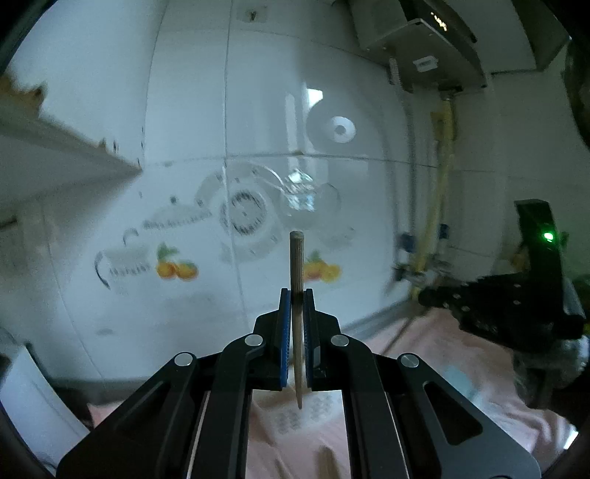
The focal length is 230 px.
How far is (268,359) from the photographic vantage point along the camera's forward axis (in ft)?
0.233

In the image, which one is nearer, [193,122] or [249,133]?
[193,122]

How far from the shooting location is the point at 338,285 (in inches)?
17.53

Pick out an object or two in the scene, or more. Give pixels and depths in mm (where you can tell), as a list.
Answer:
- wooden chopstick [296, 258]
- white slotted utensil holder [313, 415]: 294 mm

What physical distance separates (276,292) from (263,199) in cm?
15.9

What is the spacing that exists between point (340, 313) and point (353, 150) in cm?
33.6

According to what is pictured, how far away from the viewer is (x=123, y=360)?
0.907 feet

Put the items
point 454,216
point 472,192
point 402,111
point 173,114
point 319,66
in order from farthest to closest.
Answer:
point 454,216 → point 472,192 → point 402,111 → point 319,66 → point 173,114

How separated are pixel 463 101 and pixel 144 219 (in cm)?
83.9

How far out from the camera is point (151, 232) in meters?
0.279

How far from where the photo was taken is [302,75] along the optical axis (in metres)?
0.330

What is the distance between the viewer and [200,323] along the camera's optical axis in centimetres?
33.5

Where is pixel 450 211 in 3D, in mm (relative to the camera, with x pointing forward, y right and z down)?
(585, 476, -84)

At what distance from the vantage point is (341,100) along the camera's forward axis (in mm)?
372

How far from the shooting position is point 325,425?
319 mm

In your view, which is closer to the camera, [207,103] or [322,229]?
[207,103]

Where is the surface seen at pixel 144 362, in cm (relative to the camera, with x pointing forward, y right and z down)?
(29.6, -27.7, 22.5)

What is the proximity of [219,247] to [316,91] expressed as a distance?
317 millimetres
